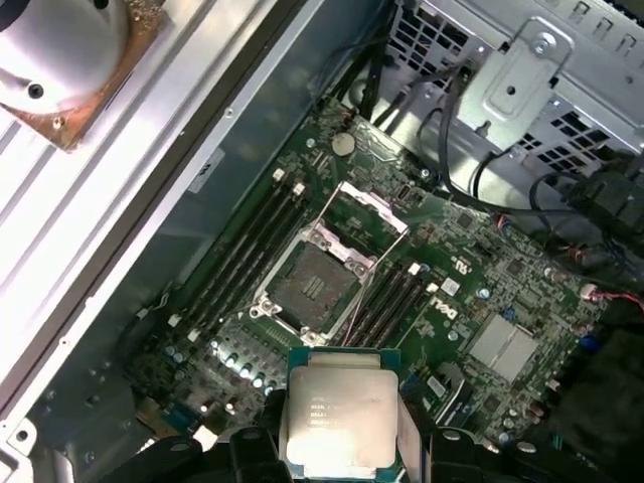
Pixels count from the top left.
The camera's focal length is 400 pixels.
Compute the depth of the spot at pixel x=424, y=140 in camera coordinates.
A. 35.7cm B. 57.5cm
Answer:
A. 35.7cm
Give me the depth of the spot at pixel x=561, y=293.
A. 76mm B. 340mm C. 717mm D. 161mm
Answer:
B. 340mm
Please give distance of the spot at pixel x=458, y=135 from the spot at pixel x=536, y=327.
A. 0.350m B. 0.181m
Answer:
B. 0.181m
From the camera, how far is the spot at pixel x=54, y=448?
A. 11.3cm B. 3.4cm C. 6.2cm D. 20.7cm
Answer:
D. 20.7cm
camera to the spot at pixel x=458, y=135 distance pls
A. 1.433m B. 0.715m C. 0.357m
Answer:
C. 0.357m
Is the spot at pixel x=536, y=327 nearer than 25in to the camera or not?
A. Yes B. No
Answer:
A. Yes
